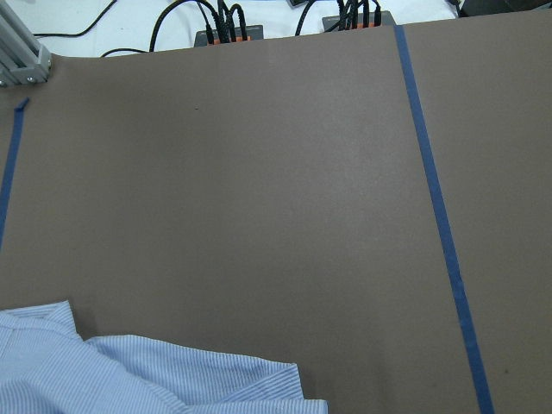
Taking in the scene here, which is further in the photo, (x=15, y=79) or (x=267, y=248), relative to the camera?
(x=15, y=79)

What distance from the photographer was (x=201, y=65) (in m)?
0.421

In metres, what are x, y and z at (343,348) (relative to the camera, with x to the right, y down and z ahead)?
(0.052, 0.112, 0.312)

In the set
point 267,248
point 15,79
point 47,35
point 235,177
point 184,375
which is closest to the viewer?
point 184,375

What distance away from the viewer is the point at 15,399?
1.026 ft

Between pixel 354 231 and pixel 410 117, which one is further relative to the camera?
pixel 410 117

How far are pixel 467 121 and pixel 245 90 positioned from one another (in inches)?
8.58

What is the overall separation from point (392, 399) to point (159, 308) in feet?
0.645

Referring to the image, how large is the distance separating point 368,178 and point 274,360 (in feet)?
0.576

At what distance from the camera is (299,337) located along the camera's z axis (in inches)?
12.49

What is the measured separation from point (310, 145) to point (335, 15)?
0.943 ft

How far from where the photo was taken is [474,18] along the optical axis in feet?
1.379

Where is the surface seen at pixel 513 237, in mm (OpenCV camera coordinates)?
(199, 27, 335)

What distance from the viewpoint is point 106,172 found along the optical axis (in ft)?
1.255

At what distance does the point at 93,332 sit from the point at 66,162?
167mm

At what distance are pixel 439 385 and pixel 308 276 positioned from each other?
12.7cm

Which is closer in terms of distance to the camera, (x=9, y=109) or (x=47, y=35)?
(x=9, y=109)

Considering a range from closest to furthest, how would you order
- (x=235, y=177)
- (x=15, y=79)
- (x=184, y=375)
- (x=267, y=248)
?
(x=184, y=375) < (x=267, y=248) < (x=235, y=177) < (x=15, y=79)

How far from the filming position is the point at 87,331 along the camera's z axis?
0.331 m

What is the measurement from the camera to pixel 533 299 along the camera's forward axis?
0.316m

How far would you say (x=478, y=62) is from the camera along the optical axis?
15.76 inches

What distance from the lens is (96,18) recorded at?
59.7 cm

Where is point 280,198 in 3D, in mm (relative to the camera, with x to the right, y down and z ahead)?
(3, -6, 361)
